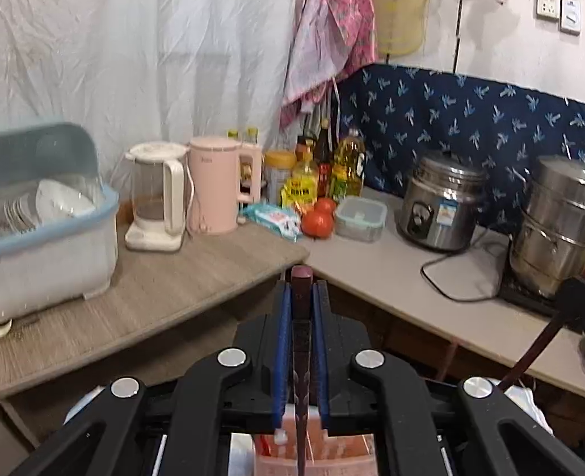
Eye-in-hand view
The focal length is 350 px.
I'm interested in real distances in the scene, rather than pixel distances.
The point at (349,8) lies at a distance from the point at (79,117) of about 95.5 centimeters.
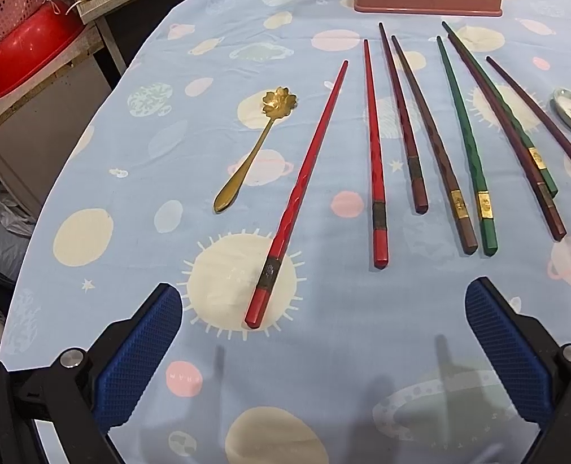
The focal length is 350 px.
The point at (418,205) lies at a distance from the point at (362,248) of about 4.2 centimeters.
